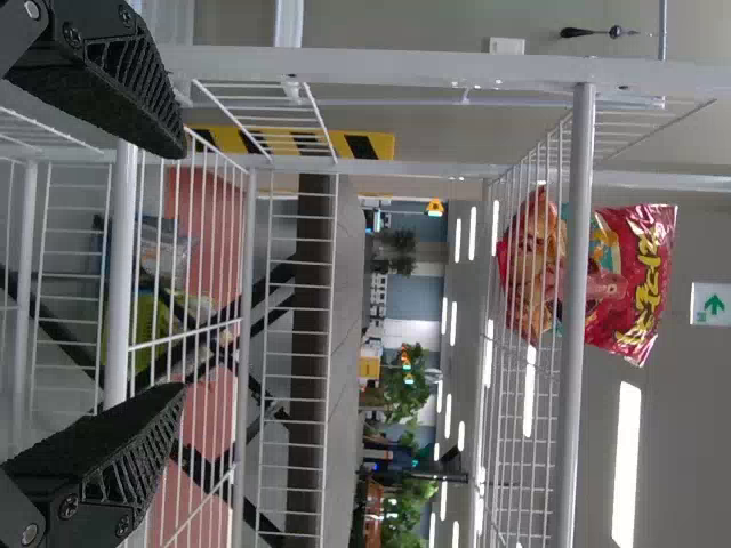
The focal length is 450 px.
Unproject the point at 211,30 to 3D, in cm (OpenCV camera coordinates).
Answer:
(-54.6, -85.8, 159.1)

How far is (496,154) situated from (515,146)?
0.069 meters

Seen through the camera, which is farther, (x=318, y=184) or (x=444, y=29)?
(x=444, y=29)

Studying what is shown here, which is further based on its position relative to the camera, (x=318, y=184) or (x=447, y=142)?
(x=447, y=142)

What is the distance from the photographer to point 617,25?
1.470 metres

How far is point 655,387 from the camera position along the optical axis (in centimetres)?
236.7

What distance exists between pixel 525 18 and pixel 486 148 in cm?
46.0

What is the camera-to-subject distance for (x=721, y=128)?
1437 millimetres

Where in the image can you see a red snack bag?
[623,280]

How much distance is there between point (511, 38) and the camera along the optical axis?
58.84 inches

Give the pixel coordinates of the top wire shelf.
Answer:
[571, 428]

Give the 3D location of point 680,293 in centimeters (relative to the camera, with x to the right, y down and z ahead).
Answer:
(157.9, 12.2, 222.3)

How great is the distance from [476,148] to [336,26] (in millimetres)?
646

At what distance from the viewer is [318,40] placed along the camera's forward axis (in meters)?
1.548

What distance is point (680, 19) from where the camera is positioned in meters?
1.453

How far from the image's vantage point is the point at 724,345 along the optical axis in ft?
6.311

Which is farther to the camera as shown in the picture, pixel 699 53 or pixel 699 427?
pixel 699 427

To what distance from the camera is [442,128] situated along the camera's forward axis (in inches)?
59.36

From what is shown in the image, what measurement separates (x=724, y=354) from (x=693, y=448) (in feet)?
1.592
